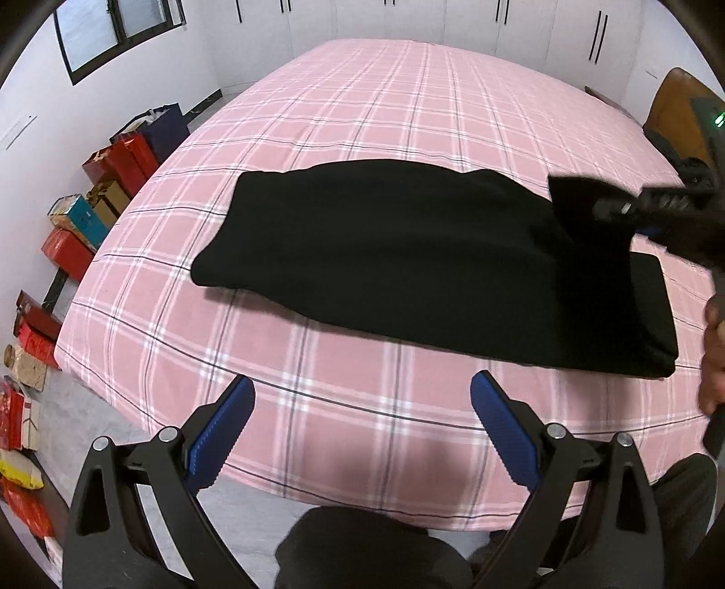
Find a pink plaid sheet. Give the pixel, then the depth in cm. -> (362, 113), 43 cm
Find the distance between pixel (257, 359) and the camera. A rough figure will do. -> 23 cm
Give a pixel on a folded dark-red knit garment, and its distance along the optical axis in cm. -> not in view
